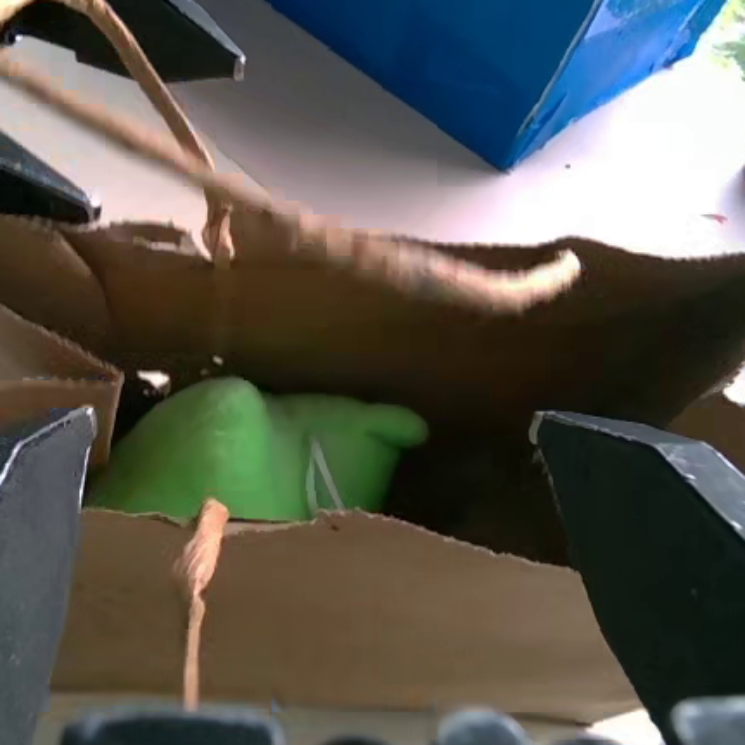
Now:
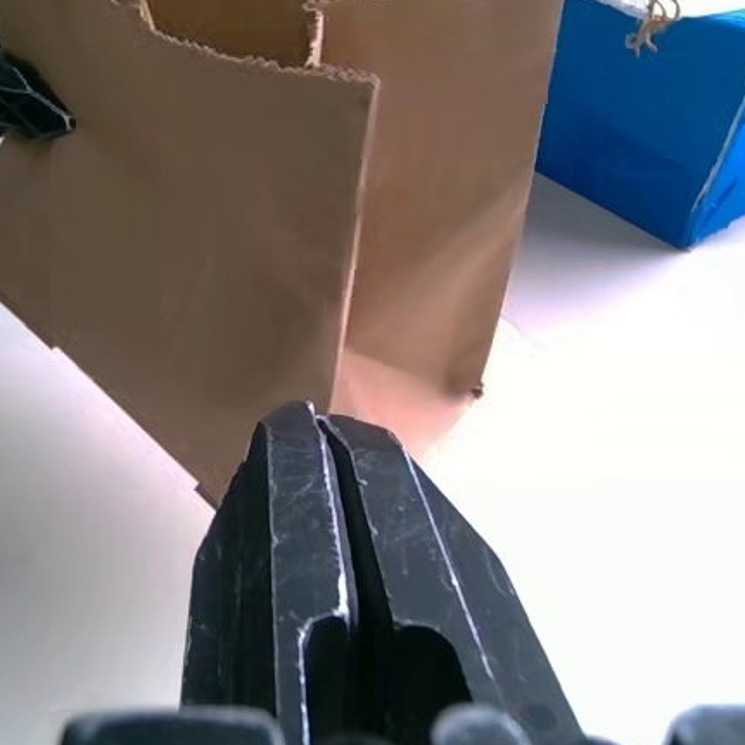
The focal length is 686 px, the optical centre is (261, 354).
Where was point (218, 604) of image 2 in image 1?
on the gripper
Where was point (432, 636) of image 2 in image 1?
on the gripper
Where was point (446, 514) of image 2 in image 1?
on the gripper
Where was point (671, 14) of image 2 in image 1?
out of view
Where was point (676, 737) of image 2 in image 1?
on the gripper
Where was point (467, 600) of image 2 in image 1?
on the gripper
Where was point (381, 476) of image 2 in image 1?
on the gripper
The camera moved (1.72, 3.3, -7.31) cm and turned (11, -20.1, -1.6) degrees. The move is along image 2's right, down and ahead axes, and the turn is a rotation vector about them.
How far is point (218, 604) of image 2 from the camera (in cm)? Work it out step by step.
Same point in image 1: it moves with the camera, so can't triangulate
Depth by eye ≈ 6.1 cm
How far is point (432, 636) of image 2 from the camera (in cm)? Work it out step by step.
Same point in image 1: it moves with the camera, so can't triangulate
Depth by eye ≈ 5.7 cm
